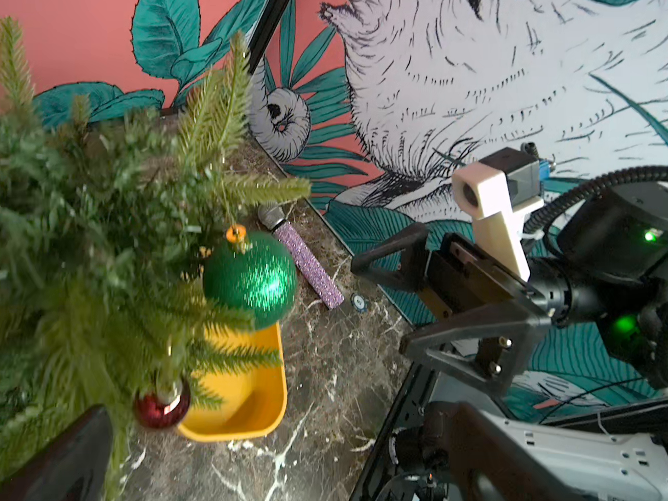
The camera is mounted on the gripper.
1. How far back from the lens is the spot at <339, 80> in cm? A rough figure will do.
73 centimetres
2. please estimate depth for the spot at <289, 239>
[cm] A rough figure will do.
67 centimetres
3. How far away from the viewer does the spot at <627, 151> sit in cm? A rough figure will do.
58 centimetres
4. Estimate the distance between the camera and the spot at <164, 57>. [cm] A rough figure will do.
60 centimetres
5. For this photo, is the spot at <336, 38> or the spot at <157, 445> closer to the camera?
the spot at <157, 445>
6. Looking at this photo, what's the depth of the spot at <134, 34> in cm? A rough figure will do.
52 centimetres
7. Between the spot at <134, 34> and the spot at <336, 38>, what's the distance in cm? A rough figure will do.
39 centimetres
